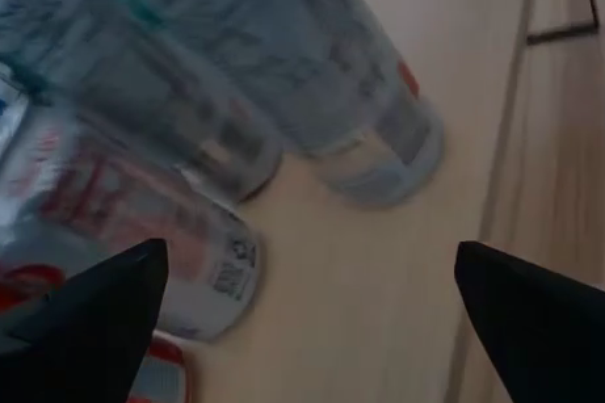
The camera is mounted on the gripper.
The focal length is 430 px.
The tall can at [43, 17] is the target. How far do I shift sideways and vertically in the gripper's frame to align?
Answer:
left by 3.9 in, then up by 2.4 in
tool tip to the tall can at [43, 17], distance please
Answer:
5.5 in
